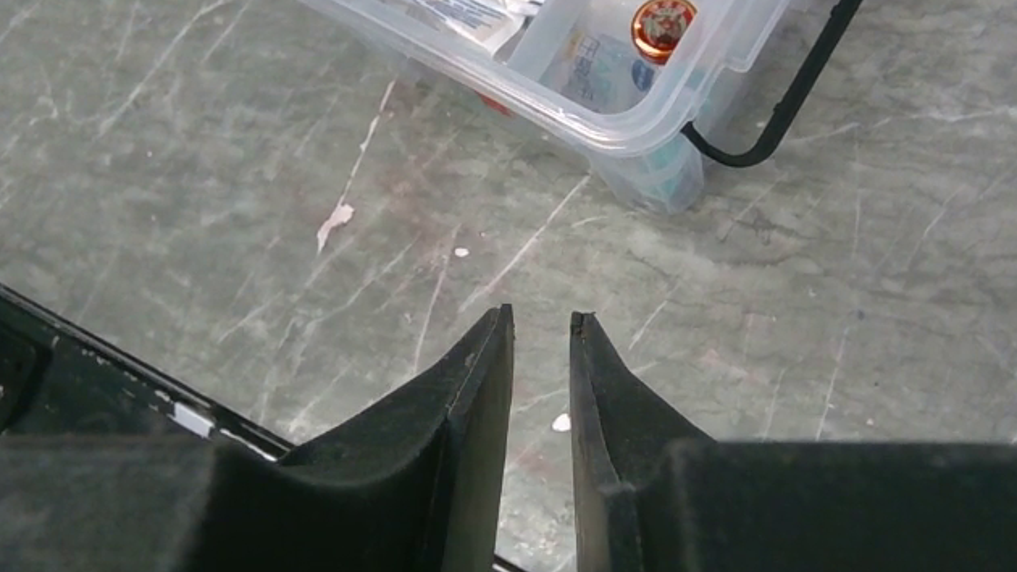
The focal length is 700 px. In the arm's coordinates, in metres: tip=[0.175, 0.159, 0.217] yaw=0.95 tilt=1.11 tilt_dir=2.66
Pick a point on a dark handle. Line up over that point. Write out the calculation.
Dark handle: at (786, 109)
Where the gripper would land: (671, 364)
Error right in the image ~ 0.059 m
Error up in the image ~ 0.098 m
Image right, in the arm's axes = (cos(yaw), sin(yaw)) = (cos(0.95), sin(0.95)) = (0.582, 0.813)
Image up, in the arm's axes = (-sin(yaw), cos(yaw)) = (-0.813, 0.582)
Move = error right * image right + error up * image up = 0.059 * (0.582, 0.813) + 0.098 * (-0.813, 0.582) = (-0.045, 0.105) m
New position = tip + move = (0.175, 0.159) + (-0.045, 0.105) = (0.130, 0.264) m
Length of the move = sqrt((-0.045)**2 + 0.105**2) = 0.114 m
Lined up already (within 0.02 m)? 0.114 >= 0.02, so no
